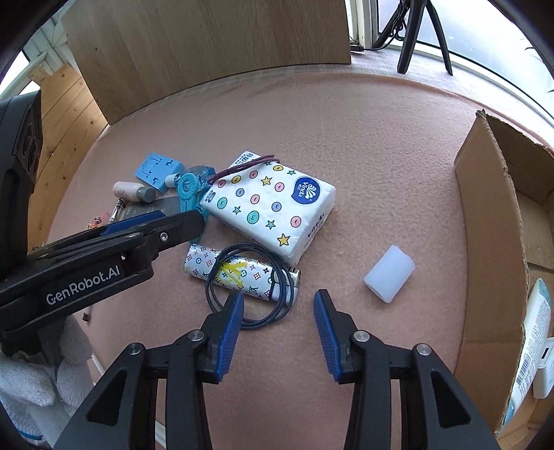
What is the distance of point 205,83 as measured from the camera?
0.283 meters

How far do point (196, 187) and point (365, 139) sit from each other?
0.480ft

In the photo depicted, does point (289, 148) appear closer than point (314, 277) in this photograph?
No

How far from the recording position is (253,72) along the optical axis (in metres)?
0.261

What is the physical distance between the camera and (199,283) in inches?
5.75

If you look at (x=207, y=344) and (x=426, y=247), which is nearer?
(x=207, y=344)

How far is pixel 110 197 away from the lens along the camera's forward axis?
219mm

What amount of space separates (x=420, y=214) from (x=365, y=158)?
0.064 metres

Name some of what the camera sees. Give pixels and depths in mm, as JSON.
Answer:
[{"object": "patterned lighter", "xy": [239, 273], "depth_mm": 131}]

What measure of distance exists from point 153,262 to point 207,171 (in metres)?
0.091

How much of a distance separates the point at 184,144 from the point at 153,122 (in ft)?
0.451

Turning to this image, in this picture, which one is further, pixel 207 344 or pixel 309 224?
pixel 309 224

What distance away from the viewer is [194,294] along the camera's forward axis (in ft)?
0.472

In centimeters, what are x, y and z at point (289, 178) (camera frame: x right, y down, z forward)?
(0.7, -3.9, 12.9)

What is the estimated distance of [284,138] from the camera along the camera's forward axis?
18.1 cm

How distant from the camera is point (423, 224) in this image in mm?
127

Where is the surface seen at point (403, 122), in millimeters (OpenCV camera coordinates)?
(126, -119, 163)

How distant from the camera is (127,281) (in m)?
0.085
